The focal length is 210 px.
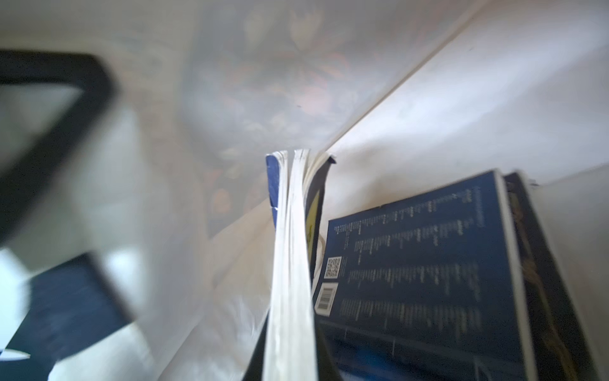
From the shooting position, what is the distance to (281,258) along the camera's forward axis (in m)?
0.07

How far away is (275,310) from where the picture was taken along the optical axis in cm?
7.2

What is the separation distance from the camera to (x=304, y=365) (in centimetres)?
6.1

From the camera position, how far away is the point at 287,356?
0.208ft

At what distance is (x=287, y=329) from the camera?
69 mm

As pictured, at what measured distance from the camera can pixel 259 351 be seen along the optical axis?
6.7 cm
